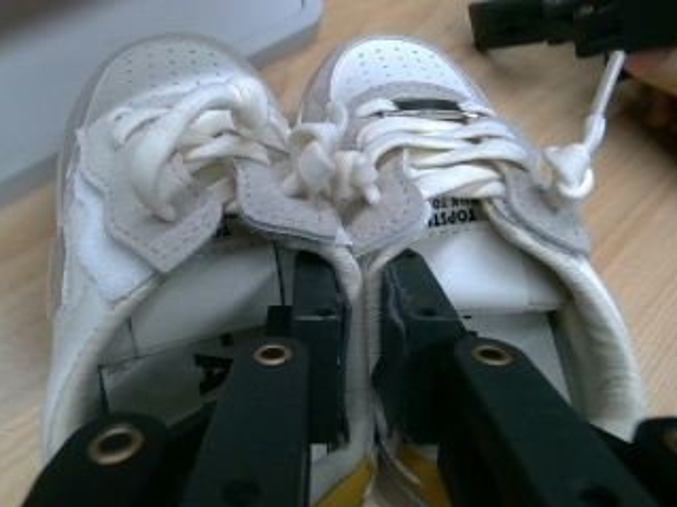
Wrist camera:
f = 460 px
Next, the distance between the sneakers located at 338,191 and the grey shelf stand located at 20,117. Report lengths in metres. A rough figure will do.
0.16

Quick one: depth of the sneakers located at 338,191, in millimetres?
102

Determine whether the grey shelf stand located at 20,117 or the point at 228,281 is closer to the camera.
point at 228,281

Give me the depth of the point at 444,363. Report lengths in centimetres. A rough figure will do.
8

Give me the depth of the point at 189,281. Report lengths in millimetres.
94

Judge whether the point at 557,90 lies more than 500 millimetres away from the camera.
No.

